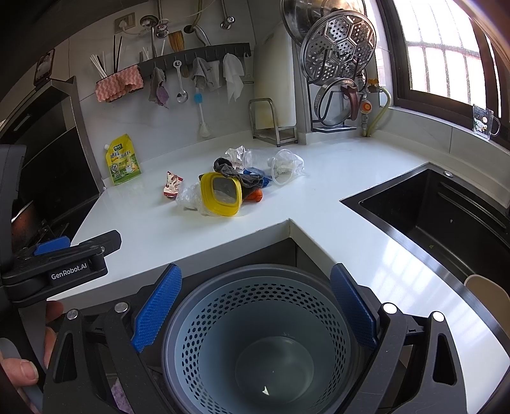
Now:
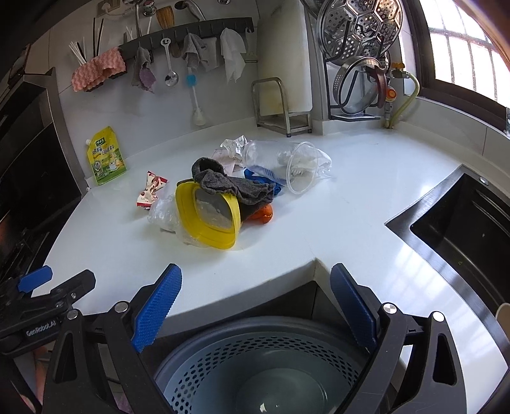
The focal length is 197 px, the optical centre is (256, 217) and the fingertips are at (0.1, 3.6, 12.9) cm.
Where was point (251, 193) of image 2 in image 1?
[248, 180]
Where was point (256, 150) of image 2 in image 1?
[252, 157]
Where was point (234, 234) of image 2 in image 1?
[237, 205]
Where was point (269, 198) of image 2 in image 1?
[260, 185]
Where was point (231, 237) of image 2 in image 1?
[235, 208]
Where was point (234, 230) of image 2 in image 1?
[238, 202]
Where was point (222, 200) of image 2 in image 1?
[231, 183]
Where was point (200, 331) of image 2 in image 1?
[211, 277]
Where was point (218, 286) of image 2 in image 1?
[226, 235]
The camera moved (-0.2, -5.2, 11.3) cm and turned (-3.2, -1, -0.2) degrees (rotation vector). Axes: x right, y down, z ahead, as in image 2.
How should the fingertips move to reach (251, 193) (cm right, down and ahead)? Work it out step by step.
In image 1: (248, 180)
Lens distortion: too large to triangulate
Estimated depth ≈ 19.7 cm
Right of the camera = (x - centre x) * depth / focal length = (251 - 256) * 19.7 / 197 = -0.5 cm
Down from the camera = (y - centre y) * depth / focal length = (193 - 217) * 19.7 / 197 = -2.4 cm
From the fingertips = (right, down, depth) - fingertips = (-0.5, -2.4, 19.7) - (0.1, 3.6, 12.9) = (-0.6, -6.0, 6.8) cm
Between the fingers? no
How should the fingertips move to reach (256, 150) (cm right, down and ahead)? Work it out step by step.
In image 1: (252, 157)
Lens distortion: small
Corrected for the turn = (252, 157) rotated by (3.2, 1, 0.2) degrees = (256, 145)
Parallax in y = 145 - 150 = -5 px, too small to triangulate
Estimated depth ≈ 33.9 cm
Right of the camera ≈ 0.1 cm
Down from the camera ≈ -12.0 cm
From the fingertips = (right, down, depth) - fingertips = (0.1, -12.0, 33.9) - (0.1, 3.6, 12.9) = (0.0, -15.6, 21.0) cm
Between the fingers? no
